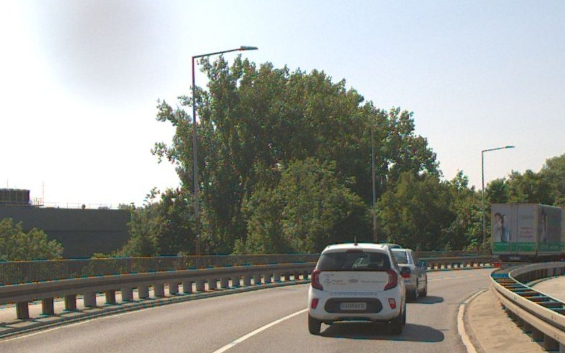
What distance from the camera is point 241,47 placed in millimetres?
42580

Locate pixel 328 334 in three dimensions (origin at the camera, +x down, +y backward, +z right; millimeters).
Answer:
(2522, -18212, 761)

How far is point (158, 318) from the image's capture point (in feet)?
72.0

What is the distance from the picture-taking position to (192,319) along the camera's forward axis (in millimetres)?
21938

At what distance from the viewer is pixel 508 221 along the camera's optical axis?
2291 inches

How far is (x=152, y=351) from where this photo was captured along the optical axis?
15.3m

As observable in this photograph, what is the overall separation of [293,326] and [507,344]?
5.40m

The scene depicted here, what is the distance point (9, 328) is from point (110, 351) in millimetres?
3780

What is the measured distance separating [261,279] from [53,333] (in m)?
22.2

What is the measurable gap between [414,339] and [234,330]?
11.2 ft

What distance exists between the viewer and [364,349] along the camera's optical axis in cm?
1576

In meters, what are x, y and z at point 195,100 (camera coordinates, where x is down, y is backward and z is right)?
(-2.82, -43.21, -3.41)

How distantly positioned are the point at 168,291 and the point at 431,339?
1675 cm

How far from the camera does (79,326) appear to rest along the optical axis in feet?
65.3

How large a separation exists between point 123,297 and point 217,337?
9.76 metres

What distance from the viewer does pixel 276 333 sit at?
18307mm

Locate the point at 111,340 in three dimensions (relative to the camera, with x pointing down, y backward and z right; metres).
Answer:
(2.45, -17.07, -2.68)

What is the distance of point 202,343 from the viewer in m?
16.5
